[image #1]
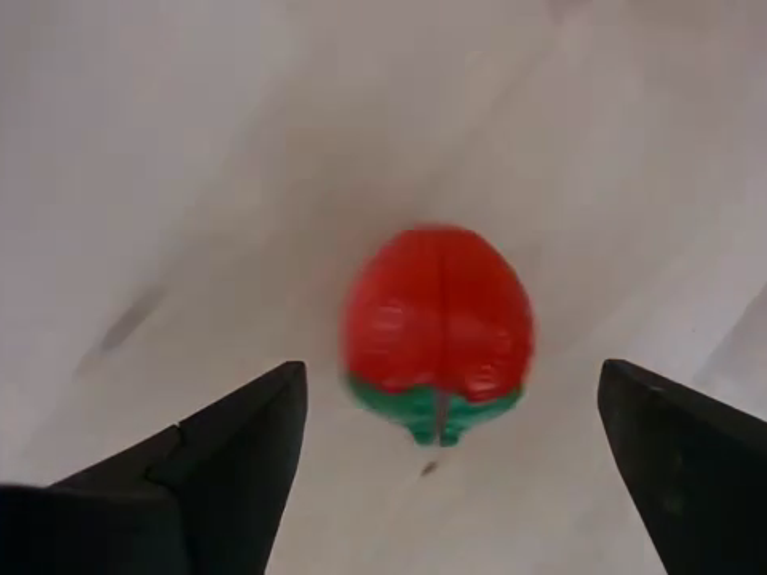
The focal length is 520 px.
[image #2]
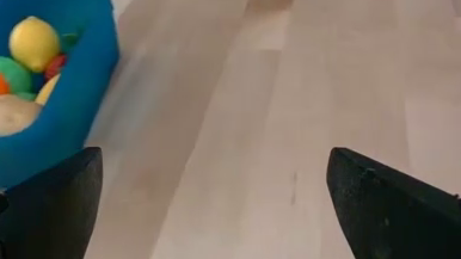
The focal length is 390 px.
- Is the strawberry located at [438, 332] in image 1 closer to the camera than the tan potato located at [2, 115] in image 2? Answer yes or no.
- yes
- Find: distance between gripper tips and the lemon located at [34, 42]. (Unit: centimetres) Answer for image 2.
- 28.1 centimeters
